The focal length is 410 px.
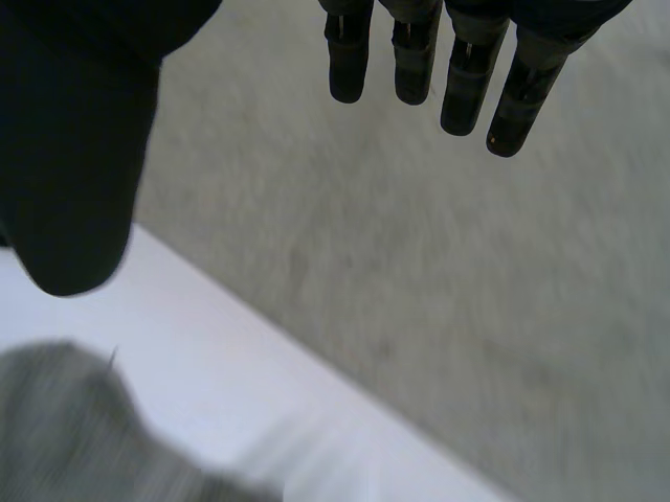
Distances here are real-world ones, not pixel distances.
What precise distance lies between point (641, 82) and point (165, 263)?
69.5 centimetres

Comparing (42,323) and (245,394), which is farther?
(245,394)

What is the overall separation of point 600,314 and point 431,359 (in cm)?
21.5

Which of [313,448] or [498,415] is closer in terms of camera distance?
[313,448]

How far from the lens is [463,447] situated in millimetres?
551

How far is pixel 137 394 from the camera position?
1.168 feet

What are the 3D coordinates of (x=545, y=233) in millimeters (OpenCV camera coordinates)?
(273, -18, 523)

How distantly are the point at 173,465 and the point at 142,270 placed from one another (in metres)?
0.34

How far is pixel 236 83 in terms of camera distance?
0.69 m

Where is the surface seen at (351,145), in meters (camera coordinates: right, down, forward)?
(0.030, -0.152, 0.618)

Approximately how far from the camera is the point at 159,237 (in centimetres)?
73.9

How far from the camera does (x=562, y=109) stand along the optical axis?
0.52m

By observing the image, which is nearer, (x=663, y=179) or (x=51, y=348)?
(x=51, y=348)

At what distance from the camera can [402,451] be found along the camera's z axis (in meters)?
0.51

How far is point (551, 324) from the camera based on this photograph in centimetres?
51.8

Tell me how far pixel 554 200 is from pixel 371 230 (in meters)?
0.24

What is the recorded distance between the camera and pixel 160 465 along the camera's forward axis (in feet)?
0.99

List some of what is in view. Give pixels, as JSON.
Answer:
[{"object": "towel", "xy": [63, 429]}]
